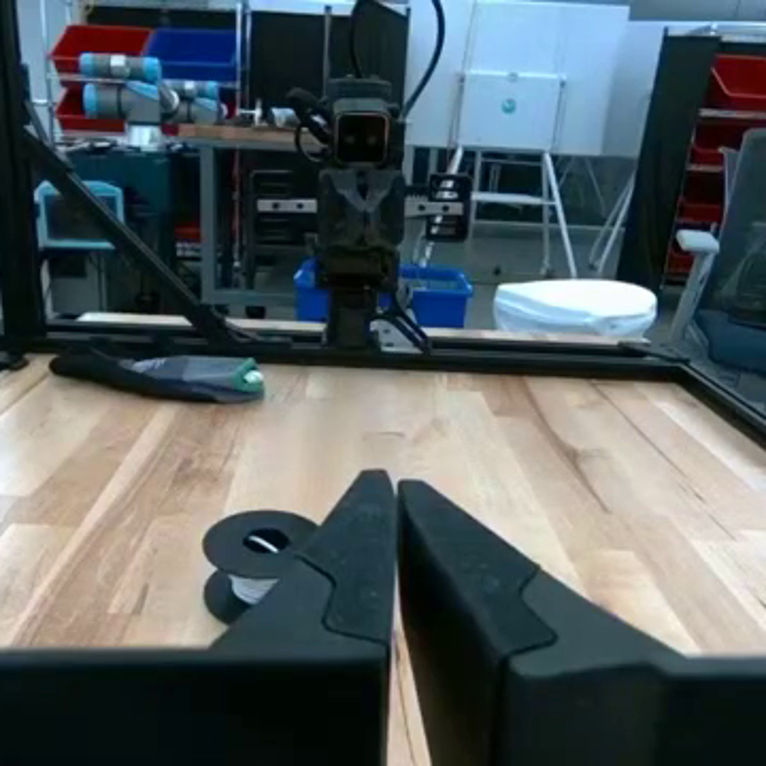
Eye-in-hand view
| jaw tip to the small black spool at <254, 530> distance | 284 millimeters |
